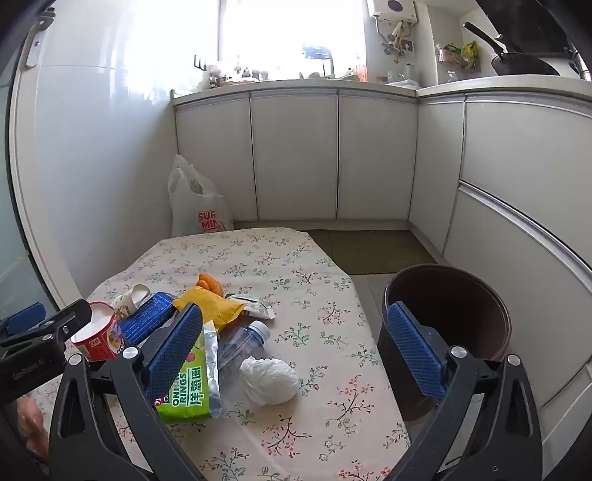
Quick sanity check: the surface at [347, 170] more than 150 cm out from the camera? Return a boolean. false
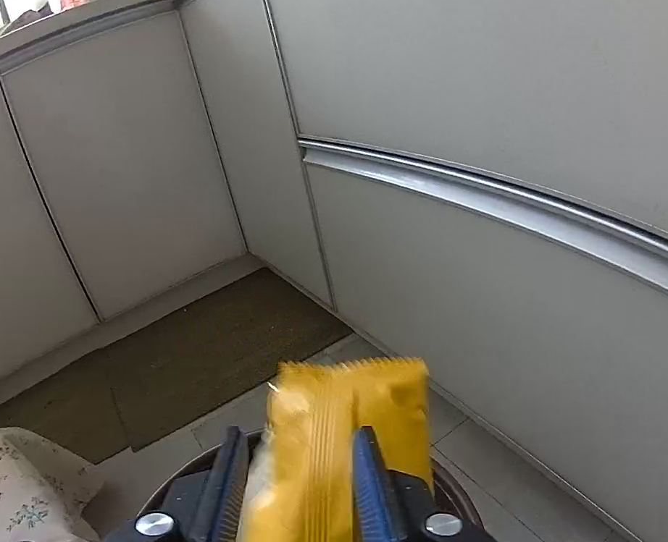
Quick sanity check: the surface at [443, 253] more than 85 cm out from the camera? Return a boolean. false
